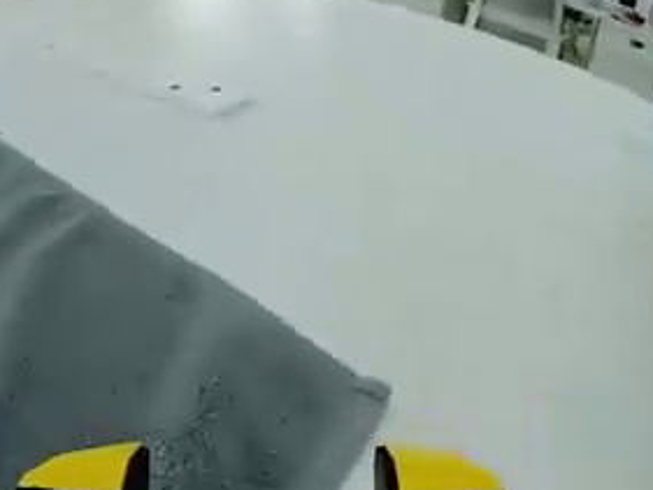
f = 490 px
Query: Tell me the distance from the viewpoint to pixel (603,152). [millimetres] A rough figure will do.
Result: Roughly 429mm.
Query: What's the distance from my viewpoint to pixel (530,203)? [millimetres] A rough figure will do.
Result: Roughly 318mm.
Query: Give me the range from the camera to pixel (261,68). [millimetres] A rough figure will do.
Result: Roughly 437mm.
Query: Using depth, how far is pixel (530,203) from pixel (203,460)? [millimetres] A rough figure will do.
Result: Roughly 267mm.
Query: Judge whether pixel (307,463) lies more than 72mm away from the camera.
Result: Yes.
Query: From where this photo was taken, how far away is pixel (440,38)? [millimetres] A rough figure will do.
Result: Roughly 662mm.
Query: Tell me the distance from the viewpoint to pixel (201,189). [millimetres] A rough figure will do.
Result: Roughly 268mm.
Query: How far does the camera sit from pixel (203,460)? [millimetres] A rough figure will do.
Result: Roughly 147mm.
